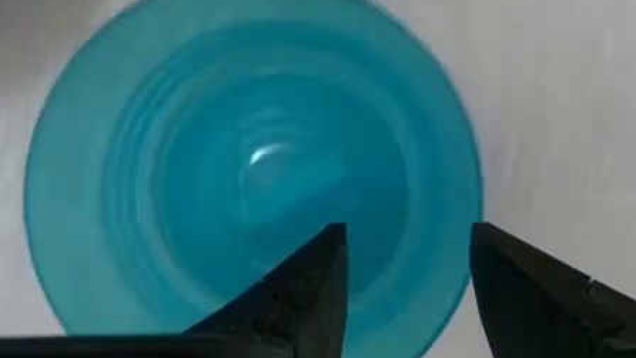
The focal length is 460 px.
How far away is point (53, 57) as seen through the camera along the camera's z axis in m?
0.18

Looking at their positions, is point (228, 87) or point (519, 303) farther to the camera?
point (228, 87)

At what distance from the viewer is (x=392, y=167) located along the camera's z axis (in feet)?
0.55

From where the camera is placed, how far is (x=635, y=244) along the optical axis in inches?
6.61

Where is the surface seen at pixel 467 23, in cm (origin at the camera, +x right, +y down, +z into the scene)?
(5.6, -5.9, 16.7)

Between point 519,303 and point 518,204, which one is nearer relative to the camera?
point 519,303

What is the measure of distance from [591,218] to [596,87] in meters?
0.05

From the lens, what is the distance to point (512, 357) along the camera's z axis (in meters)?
0.08

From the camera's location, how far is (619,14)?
6.39 inches

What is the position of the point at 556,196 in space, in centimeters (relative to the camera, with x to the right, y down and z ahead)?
(9.2, 0.7, 16.9)

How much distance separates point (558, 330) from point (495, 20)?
5.29 inches

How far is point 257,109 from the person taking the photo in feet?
0.56

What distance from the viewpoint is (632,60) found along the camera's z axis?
0.535ft

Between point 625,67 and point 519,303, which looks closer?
point 519,303

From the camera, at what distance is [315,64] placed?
16.7 centimetres

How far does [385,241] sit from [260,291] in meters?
0.10

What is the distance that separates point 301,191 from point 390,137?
3.8 cm

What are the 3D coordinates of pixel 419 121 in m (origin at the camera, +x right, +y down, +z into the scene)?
(0.038, -0.021, 0.166)

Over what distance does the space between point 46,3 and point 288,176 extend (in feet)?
0.36

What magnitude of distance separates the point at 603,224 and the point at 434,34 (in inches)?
3.88

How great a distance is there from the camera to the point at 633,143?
0.17 meters
